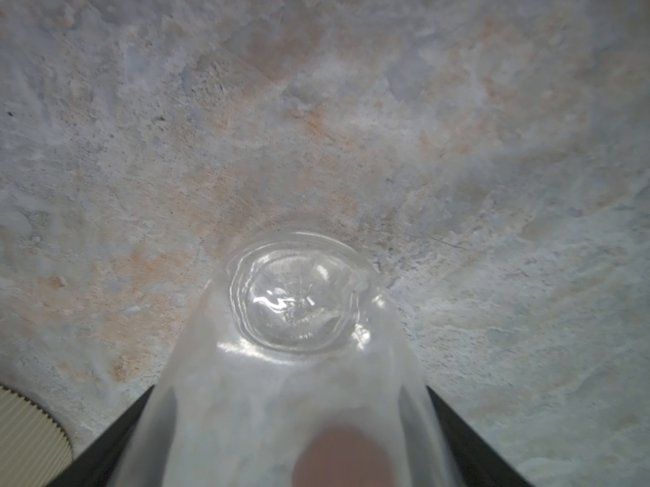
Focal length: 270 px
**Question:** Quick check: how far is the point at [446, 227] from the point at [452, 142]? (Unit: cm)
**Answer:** 3.3 cm.

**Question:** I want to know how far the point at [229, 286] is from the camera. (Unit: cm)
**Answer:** 12.8 cm.

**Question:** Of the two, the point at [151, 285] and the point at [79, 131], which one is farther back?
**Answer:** The point at [151, 285].

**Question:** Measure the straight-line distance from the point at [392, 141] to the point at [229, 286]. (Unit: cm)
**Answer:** 9.4 cm.

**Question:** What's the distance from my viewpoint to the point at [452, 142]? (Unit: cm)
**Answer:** 11.4 cm.

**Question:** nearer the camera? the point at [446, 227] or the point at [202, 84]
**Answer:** The point at [202, 84].

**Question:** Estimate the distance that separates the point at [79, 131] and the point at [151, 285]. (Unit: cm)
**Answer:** 7.1 cm.

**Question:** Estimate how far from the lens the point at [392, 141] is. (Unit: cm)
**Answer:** 11.3 cm.

